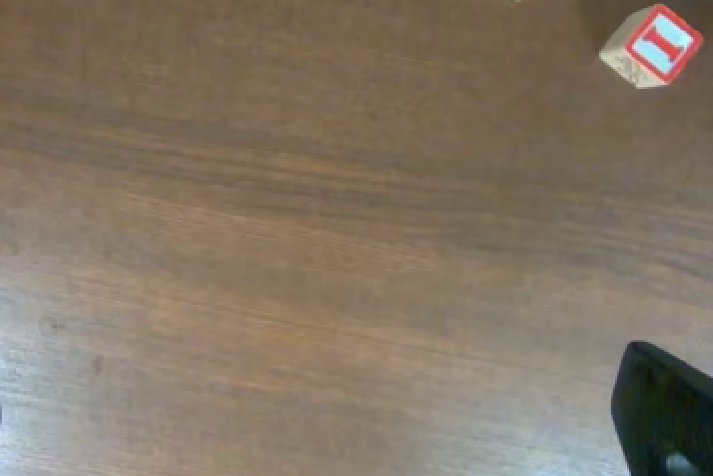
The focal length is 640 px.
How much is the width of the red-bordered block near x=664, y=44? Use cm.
2.9 cm

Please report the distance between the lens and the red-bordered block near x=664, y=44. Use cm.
31.8 cm

